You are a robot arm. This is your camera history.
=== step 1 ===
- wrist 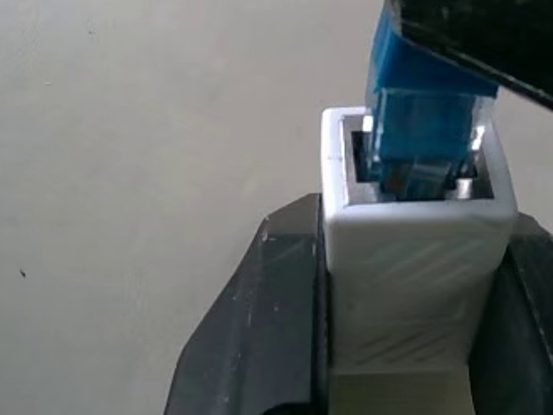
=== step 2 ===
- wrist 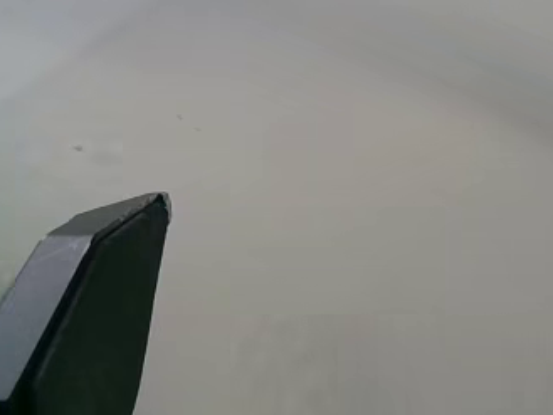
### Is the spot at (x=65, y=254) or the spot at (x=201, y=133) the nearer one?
The spot at (x=65, y=254)

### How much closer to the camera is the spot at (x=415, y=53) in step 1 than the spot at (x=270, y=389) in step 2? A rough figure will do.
104 mm

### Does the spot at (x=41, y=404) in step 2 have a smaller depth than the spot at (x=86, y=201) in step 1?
Yes

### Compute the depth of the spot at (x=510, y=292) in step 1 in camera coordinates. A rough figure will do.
About 71 mm

